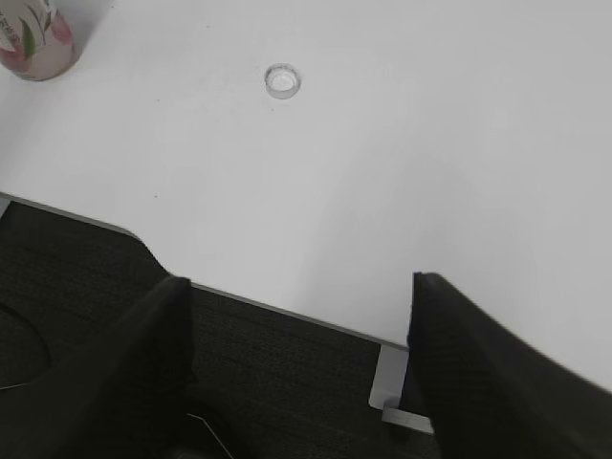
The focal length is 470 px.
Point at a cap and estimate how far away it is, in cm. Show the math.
Position in the image: (284, 80)
Edge pixels: (264, 81), (300, 81)
Apparent span = 300 - 264 = 36 px
Real span ≈ 3.2 cm
Distance from the camera = focal length · real span / apparent span = 470 · 3.2 / 36 = 41.8 cm
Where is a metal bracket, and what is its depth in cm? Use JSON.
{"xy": [391, 390], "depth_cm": 93.3}
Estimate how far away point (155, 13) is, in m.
0.44
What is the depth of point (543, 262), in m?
0.35
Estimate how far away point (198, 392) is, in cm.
99.1
